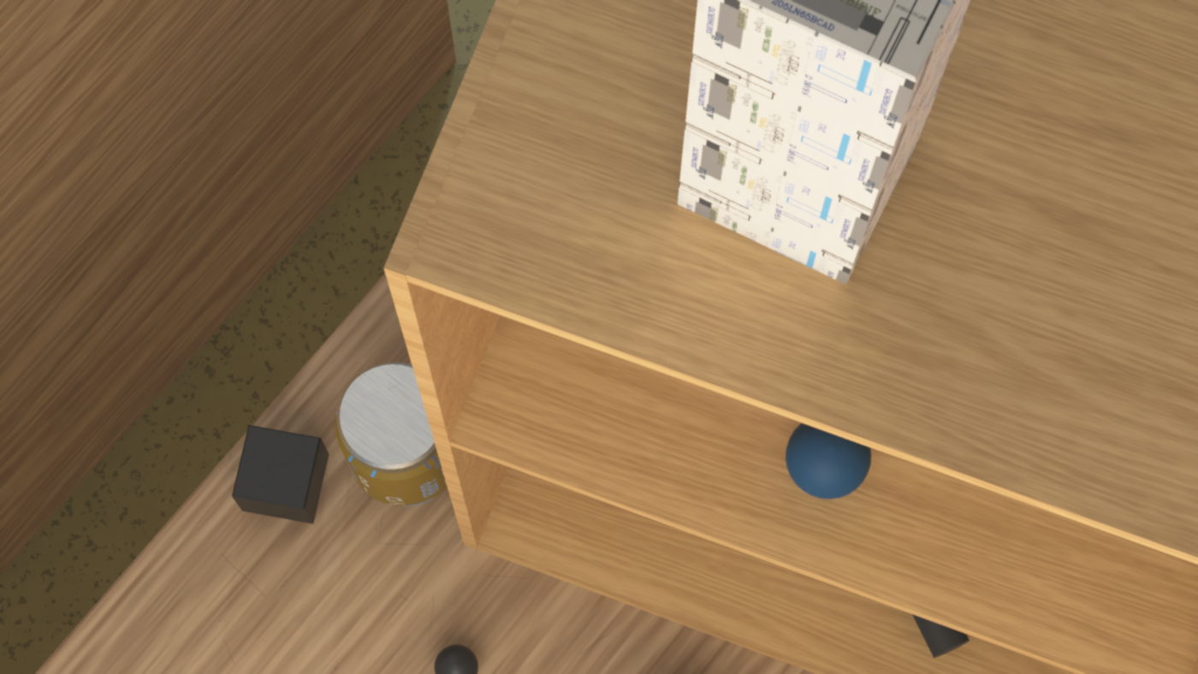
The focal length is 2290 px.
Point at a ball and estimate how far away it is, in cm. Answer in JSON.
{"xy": [826, 463], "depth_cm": 112.3}
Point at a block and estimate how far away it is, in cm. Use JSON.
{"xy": [281, 474], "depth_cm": 140.9}
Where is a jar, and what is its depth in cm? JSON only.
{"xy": [388, 436], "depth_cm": 136.1}
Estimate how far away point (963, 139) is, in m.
0.917
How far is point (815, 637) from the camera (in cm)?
141.8
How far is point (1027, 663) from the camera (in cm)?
141.4
